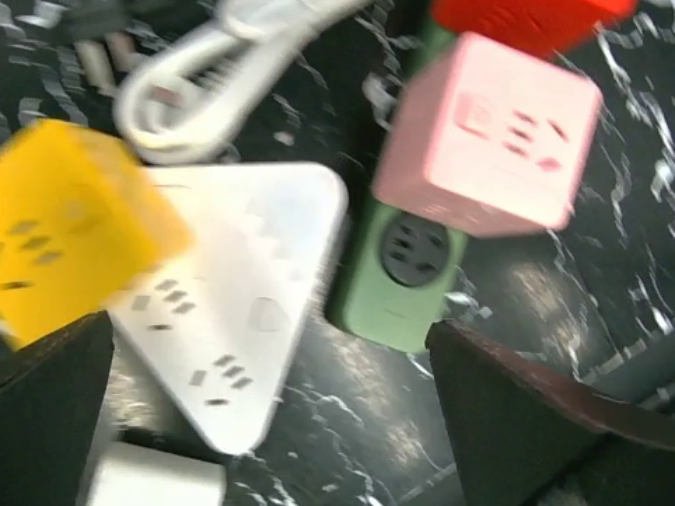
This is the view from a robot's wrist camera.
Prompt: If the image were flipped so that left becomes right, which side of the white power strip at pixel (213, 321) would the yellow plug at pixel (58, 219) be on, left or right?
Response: right

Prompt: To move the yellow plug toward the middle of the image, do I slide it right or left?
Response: right

